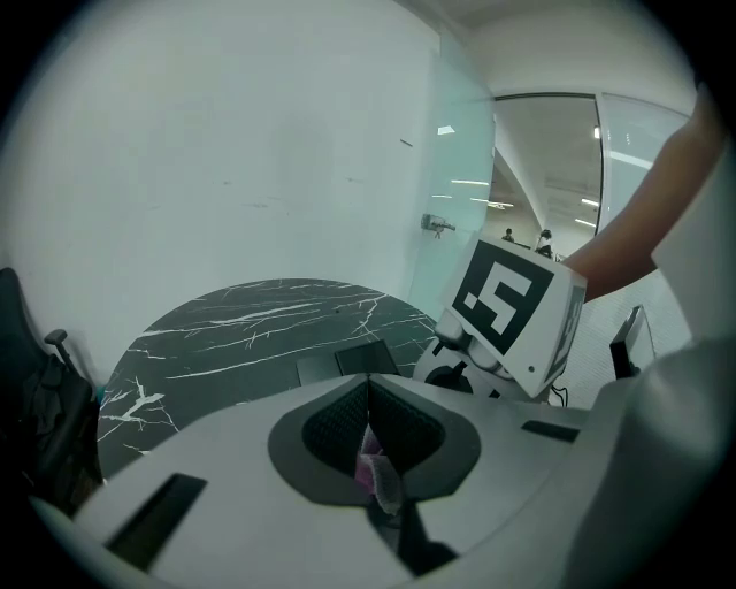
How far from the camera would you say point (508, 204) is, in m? 3.690 meters.
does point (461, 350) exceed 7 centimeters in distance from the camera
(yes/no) Yes.
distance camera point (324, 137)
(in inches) 21.8 inches.
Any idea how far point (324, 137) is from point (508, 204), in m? 5.428 meters.
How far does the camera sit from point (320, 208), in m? 0.667 meters.
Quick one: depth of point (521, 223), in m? 3.473 meters.
